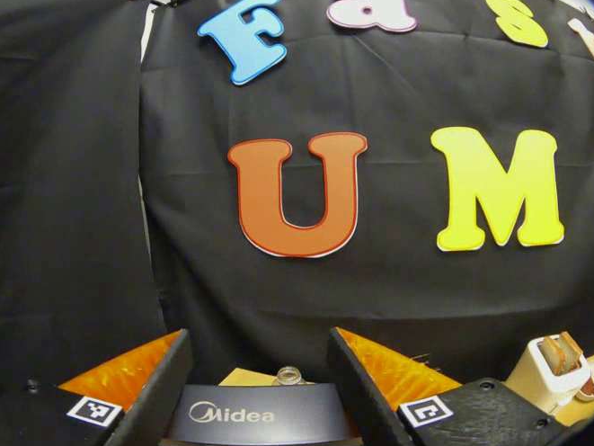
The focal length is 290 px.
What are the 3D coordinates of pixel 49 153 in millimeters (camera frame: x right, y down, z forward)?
(-574, -186, 468)

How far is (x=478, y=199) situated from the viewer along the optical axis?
511 millimetres

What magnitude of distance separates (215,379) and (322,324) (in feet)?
1.402

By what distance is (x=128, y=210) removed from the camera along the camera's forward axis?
65.9 cm

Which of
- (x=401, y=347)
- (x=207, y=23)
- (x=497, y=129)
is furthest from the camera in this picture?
(x=207, y=23)

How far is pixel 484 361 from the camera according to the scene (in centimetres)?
50.1

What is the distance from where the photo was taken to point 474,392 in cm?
7.0

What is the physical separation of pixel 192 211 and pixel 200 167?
0.433 ft

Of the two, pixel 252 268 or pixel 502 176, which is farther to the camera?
pixel 252 268

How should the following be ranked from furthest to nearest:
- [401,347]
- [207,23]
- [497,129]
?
[207,23] → [401,347] → [497,129]

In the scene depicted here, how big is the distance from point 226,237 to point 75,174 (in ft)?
1.403

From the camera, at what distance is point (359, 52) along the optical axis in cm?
56.3

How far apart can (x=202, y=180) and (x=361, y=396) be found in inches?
27.15

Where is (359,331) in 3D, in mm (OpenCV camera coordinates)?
(146, 276, 596)

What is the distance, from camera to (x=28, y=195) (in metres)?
0.429

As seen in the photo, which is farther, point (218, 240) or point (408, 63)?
point (218, 240)

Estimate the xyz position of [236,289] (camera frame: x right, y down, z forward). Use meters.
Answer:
(-0.147, 0.190, 0.685)

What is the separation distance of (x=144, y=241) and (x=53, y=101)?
1.655 ft

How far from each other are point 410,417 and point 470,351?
63.9 centimetres

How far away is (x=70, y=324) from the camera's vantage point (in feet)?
1.627

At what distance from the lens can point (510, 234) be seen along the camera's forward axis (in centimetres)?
48.7

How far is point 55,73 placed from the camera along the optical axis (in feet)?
1.412

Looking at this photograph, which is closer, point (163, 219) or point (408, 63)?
point (408, 63)
